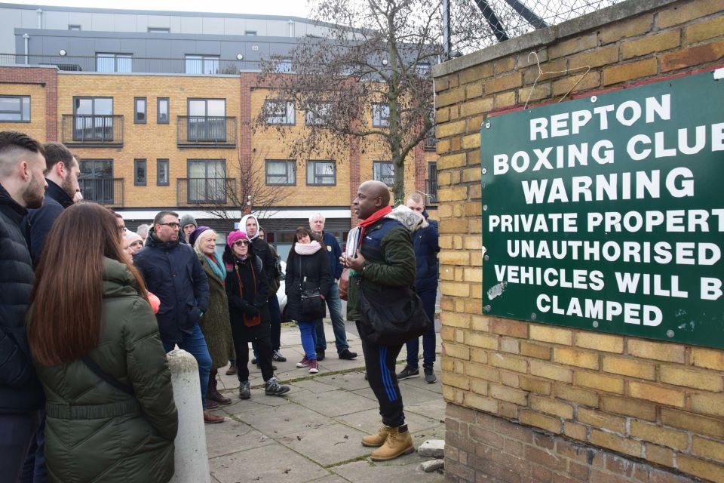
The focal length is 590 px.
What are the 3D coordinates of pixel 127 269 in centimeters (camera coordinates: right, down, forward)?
(-112, 13, 283)

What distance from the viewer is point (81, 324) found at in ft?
8.43

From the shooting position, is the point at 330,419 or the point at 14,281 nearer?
the point at 14,281

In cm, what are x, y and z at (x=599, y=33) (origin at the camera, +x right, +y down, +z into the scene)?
(110, -96, 274)

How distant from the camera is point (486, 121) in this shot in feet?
10.7

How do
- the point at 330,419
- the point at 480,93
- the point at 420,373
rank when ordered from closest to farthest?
the point at 480,93, the point at 330,419, the point at 420,373

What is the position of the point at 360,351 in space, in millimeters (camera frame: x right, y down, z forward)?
(-28, 1616, 8727)

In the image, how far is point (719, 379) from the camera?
89.4 inches

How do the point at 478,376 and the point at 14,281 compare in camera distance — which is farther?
the point at 478,376

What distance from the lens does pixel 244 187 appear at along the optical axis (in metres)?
30.0

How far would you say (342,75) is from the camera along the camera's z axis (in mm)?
16156

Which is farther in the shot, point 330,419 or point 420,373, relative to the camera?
point 420,373

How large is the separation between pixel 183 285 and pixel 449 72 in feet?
9.91

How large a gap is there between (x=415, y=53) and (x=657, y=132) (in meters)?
14.9

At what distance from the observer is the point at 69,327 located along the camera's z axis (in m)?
2.54

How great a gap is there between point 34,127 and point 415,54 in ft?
74.8

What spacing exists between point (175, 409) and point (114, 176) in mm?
30747

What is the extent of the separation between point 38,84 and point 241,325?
30.2m

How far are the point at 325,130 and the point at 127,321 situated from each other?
15.9 m

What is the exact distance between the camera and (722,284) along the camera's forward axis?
2221 millimetres

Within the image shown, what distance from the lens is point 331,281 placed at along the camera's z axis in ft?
25.7

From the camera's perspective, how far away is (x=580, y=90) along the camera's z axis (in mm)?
2807

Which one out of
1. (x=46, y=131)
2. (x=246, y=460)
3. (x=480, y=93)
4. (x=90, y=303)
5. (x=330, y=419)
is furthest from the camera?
(x=46, y=131)
